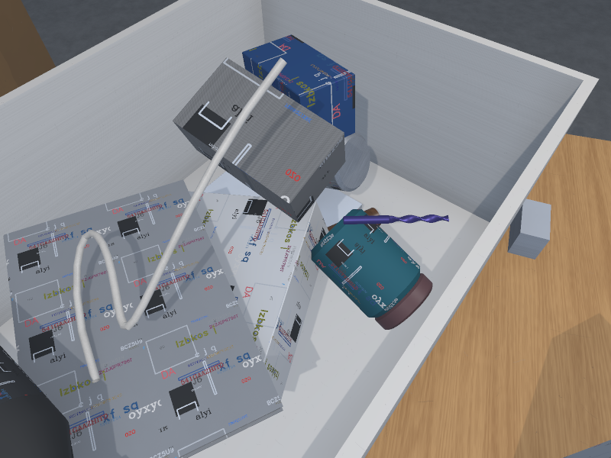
Quick one: depth of the block located at (530, 229), in metres? Number only. 0.514
Is the jar located at (372, 271) less than 0.2 metres out from the lens? Answer yes or no. No.
I need to know if the box located at (267, 141) is closer than 0.2 metres to the camera. Answer yes or no. No.
Am I right that the point at (599, 122) is closer to the camera than the point at (347, 60), or not? Answer yes or no. No.
How far from the camera would you say the point at (356, 253) is, in metres? Number only. 0.378
I'm trying to figure out how much farther back the point at (266, 37) is than the point at (414, 359). Any idea, in metres? Number only. 0.357
Is the point at (342, 209) farther from the camera than the point at (243, 275), or is it the other way around? point at (342, 209)
